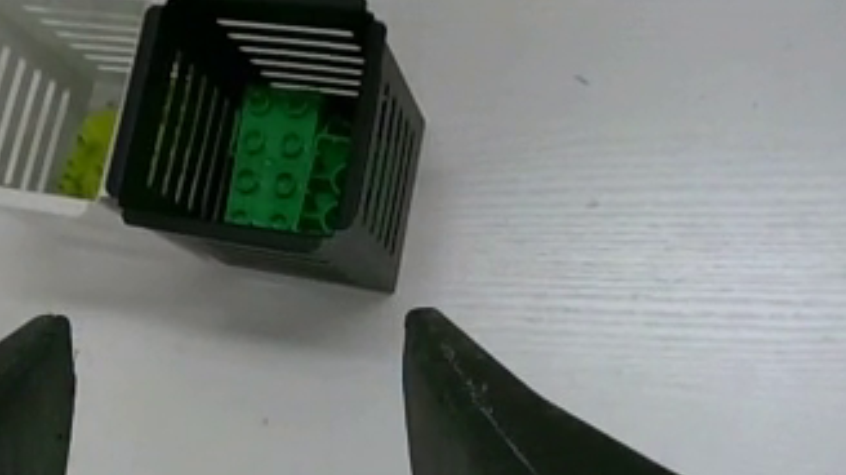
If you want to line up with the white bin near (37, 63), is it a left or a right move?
left

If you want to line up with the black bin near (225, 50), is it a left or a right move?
left

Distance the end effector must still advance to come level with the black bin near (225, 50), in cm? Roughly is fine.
21 cm

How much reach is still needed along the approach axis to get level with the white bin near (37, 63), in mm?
237 mm

